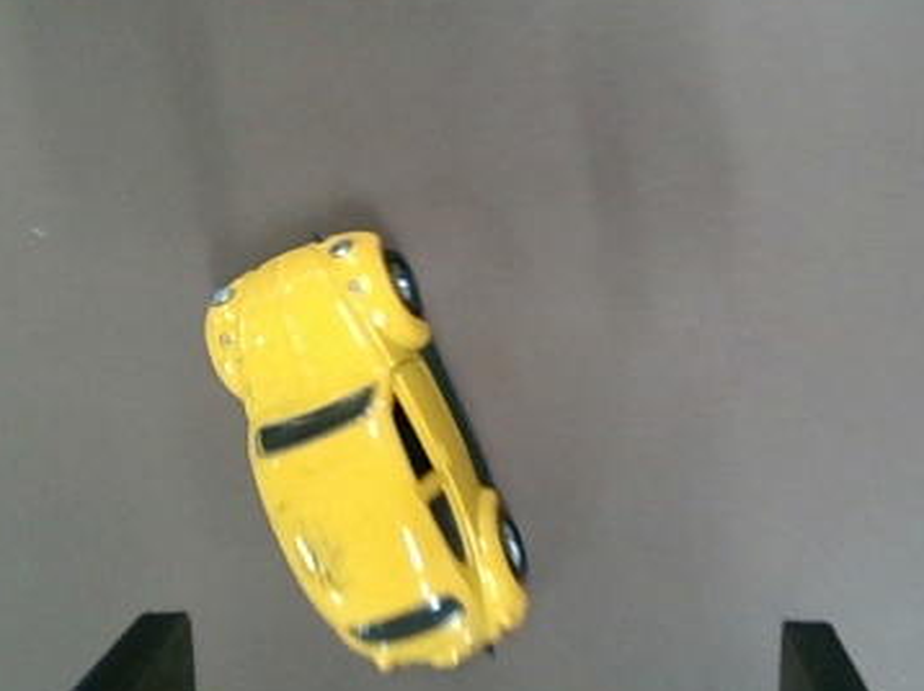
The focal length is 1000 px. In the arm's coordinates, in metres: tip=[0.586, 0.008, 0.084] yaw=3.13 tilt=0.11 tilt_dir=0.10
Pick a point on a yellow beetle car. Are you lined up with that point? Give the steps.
Yellow beetle car: pixel (396, 532)
Going straight down, the gripper lands at: (550, 474)
Offset right in the image ≈ -0.029 m
Offset up in the image ≈ -0.001 m
Image right, in the arm's axes = (cos(yaw), sin(yaw)) = (cos(3.13), sin(3.13)) = (-1.000, 0.012)
Image up, in the arm's axes = (-sin(yaw), cos(yaw)) = (-0.012, -1.000)
Move = offset right × image right + offset up × image up = -0.029 × (-1.000, 0.012) + (-0.001) × (-0.012, -1.000) = (0.029, 0.001) m
New position = tip + move = (0.586, 0.008) + (0.029, 0.001) = (0.615, 0.009) m
Length of the move = √(0.029² + 0.001²) = 0.029 m
Lined up (within 0.02 m)? 0.029 ≥ 0.02, so no
